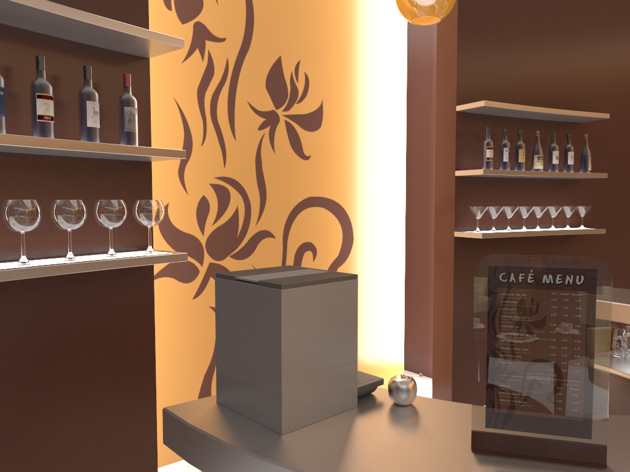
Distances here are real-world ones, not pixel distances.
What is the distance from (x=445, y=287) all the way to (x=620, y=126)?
2.09 meters

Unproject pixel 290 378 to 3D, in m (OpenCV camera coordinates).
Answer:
(-0.05, 0.32, 1.23)

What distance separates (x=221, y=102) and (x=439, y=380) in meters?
2.48

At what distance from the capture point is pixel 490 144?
3.71m

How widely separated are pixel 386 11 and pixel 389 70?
1.51 ft

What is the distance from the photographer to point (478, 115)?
152 inches

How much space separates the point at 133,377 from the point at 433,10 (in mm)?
2160

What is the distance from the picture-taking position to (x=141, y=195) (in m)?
2.37

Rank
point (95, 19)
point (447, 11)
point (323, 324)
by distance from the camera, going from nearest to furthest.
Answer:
1. point (323, 324)
2. point (95, 19)
3. point (447, 11)

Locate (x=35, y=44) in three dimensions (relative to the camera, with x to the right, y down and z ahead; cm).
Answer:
(-102, -70, 200)

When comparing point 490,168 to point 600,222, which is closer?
point 490,168

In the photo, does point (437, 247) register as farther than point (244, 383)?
Yes

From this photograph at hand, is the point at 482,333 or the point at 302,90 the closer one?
the point at 482,333

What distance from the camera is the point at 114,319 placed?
229cm

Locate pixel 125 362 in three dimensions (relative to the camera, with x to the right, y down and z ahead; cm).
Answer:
(-81, 55, 234)

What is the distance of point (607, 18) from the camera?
14.3ft

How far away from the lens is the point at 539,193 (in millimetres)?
4200

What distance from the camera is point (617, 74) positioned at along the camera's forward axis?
174 inches

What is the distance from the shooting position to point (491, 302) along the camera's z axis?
112 centimetres

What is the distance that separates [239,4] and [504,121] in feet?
6.70

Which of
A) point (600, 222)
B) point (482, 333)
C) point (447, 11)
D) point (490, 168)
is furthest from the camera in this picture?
point (600, 222)

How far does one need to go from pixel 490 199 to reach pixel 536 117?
2.36ft

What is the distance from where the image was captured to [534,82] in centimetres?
411
